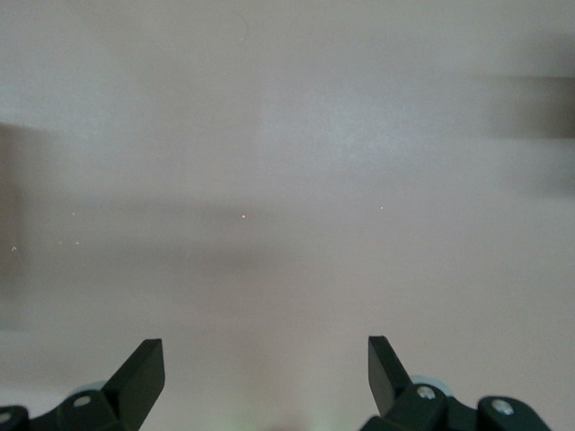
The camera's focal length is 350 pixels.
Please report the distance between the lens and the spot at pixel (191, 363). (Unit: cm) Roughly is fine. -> That's 68 centimetres.
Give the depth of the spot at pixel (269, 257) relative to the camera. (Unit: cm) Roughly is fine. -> That's 64 centimetres.
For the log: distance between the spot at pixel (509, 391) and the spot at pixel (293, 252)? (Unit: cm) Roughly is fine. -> 50 centimetres or so.
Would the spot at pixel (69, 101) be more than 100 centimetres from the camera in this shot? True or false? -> false
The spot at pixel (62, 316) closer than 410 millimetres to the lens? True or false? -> false
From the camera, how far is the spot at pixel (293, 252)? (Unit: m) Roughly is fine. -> Maybe 0.63 metres.
